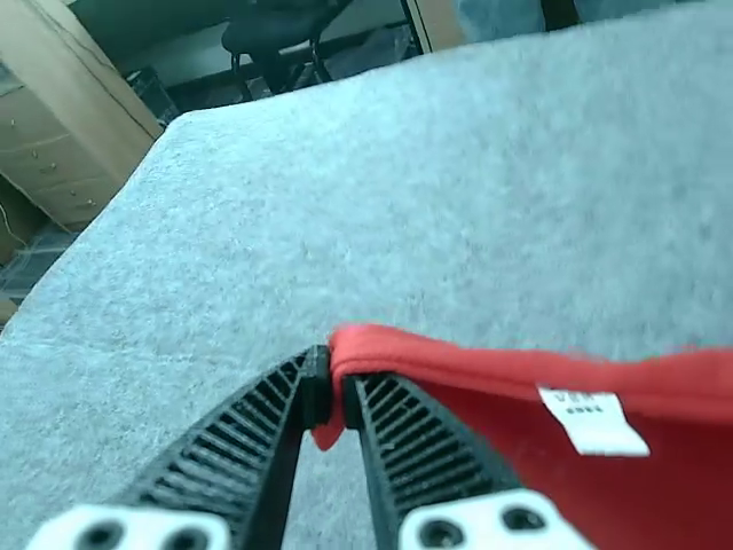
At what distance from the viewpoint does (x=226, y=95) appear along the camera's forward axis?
2056 mm

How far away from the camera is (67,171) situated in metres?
1.638

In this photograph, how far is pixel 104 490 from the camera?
0.283m

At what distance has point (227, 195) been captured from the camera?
433 millimetres

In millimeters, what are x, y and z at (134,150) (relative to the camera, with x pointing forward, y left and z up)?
(1690, 708, 384)

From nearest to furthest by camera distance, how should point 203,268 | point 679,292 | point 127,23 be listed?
point 679,292 → point 203,268 → point 127,23

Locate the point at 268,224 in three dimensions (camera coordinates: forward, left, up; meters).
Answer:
(0.384, 0.063, 0.034)

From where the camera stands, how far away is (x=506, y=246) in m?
0.284

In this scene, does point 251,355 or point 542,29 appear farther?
point 542,29

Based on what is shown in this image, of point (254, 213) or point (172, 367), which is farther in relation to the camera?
point (254, 213)

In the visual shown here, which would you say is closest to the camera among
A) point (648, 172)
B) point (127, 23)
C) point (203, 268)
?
point (648, 172)

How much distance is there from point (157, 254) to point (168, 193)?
0.084 m

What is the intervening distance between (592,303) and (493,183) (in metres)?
0.105

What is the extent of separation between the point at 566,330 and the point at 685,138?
13.6 cm

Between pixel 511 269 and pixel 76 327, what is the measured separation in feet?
1.044

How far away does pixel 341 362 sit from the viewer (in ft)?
0.412

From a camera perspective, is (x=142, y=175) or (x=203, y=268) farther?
(x=142, y=175)

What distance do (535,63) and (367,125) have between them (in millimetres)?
131

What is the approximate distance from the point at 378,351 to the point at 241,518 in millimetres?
58

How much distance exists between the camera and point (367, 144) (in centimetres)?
40.0

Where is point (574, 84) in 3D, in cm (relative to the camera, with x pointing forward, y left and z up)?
(34.9, -14.7, 12.4)

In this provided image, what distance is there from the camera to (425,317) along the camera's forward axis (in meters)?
0.275

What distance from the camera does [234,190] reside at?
0.433 m
